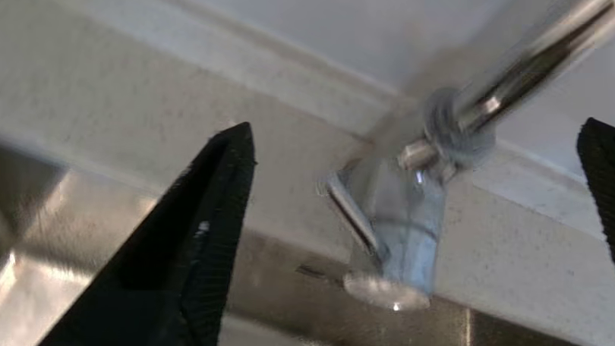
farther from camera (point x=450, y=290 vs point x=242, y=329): Point x=242, y=329.
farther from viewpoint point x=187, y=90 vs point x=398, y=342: Point x=398, y=342.
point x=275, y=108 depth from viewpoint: 36.3 cm.
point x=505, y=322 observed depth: 34.2 cm.
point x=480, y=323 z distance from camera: 35.3 cm.
